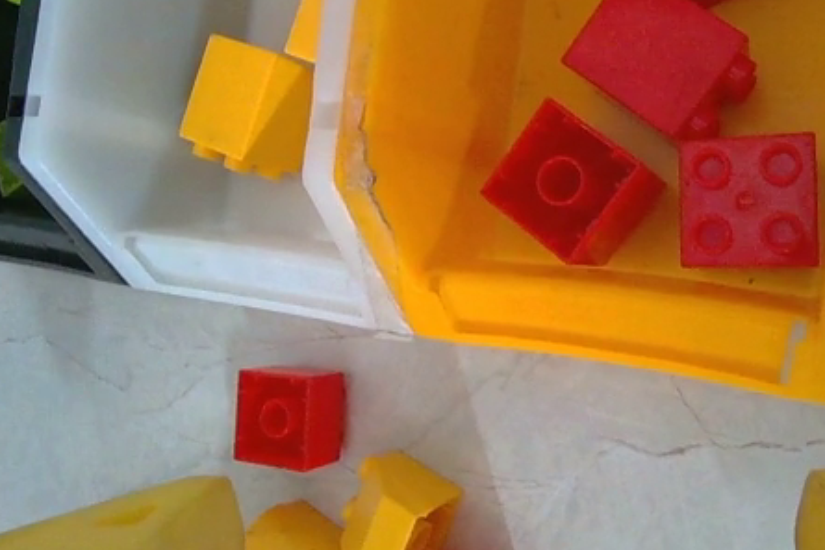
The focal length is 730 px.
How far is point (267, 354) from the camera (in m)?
0.279
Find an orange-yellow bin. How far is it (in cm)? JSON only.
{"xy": [625, 321], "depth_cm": 18.3}
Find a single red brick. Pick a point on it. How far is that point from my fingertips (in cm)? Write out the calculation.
Where the fingertips would meet: pixel (516, 512), depth ≈ 9.3 cm
Single red brick: pixel (290, 417), depth ≈ 24.5 cm
Ahead = object depth - fingertip depth = 24.5 - 9.3 = 15.2 cm
Right of the fingertips ≈ -7.4 cm
Down from the fingertips ≈ 2.6 cm
Distance = √(ahead² + right² + down²) = √(15.2² + (-7.4)² + 2.6²) = 17.1 cm
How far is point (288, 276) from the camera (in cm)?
22.5
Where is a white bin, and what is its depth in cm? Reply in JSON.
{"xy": [199, 263], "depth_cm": 24.1}
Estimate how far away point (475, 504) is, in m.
0.240
